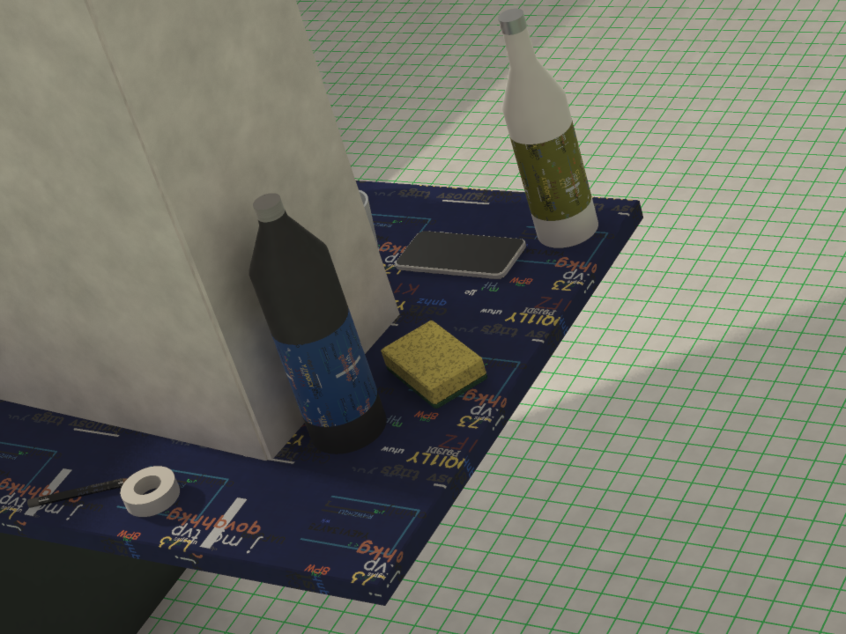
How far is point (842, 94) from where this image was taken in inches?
161.99

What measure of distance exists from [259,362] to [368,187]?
0.520 m

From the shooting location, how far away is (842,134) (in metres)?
4.004

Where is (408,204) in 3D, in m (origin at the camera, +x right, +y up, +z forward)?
(-0.019, 0.144, 2.707)

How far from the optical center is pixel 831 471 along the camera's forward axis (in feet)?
10.697

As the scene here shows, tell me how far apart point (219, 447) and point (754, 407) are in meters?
1.296

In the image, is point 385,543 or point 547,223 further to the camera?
point 547,223

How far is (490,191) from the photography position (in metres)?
2.681

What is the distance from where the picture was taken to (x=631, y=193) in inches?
158.61

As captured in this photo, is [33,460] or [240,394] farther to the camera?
[33,460]

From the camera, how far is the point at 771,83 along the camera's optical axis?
4.217m

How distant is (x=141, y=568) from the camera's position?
3372 millimetres

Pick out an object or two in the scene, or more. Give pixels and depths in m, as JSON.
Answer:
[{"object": "phone", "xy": [461, 254], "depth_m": 2.567}, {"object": "bottle", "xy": [314, 332], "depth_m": 2.231}]

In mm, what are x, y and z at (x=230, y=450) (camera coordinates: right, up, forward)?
(-217, -151, 2379)

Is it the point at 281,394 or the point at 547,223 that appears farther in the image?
the point at 547,223

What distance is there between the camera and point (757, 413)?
11.208ft

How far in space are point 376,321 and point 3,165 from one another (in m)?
0.479

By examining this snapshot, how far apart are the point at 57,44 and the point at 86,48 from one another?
3.9 centimetres
